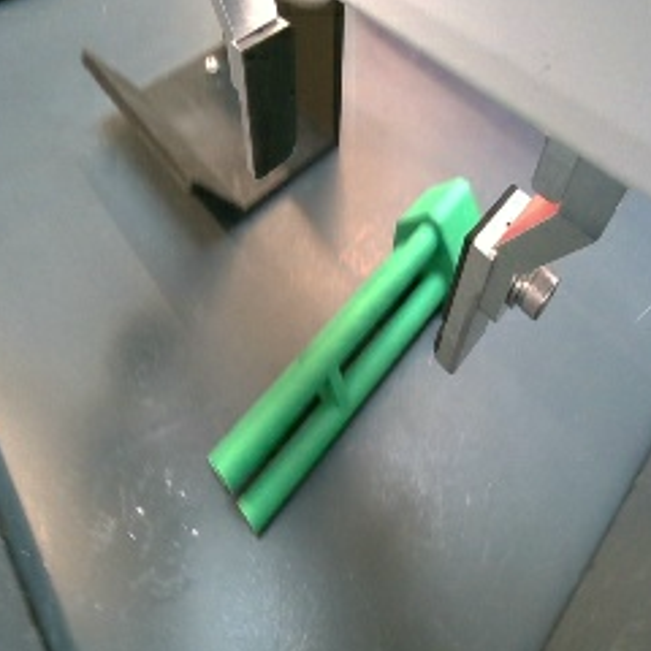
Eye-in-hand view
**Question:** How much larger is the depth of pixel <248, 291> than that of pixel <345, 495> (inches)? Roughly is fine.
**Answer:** 2 in

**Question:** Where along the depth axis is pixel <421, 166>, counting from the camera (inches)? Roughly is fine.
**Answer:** 11 in

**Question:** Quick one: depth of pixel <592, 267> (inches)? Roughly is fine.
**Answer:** 9 in

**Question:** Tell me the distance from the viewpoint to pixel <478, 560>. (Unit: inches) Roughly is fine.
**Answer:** 7 in

